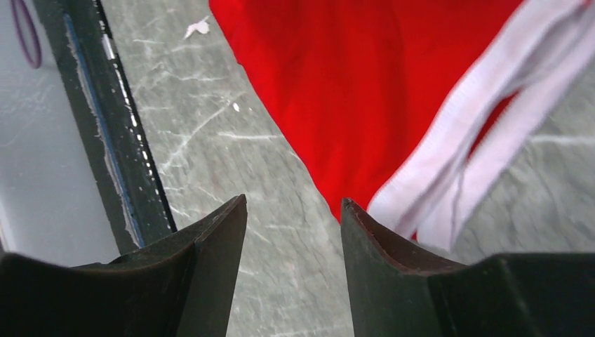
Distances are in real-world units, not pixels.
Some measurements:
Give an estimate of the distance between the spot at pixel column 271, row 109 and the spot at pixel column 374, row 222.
14.6 cm

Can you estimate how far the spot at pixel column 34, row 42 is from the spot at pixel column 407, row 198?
53.8 cm

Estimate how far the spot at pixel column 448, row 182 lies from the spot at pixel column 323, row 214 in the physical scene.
9.2 cm

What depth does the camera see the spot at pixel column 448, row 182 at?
18.4 cm

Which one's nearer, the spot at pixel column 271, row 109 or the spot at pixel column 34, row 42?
The spot at pixel column 271, row 109

